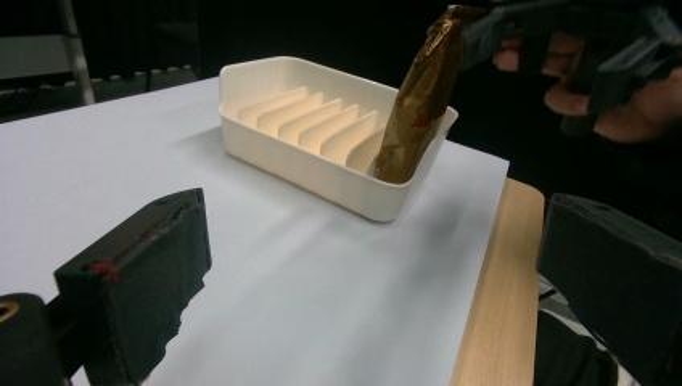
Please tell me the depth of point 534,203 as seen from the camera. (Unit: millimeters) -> about 473 mm
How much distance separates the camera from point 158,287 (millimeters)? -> about 65 mm
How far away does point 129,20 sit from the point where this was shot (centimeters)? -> about 207.7 cm
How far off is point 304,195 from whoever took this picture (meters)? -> about 0.358 m
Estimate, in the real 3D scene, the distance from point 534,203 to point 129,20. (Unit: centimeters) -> about 245.7 cm
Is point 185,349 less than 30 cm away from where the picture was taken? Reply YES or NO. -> YES
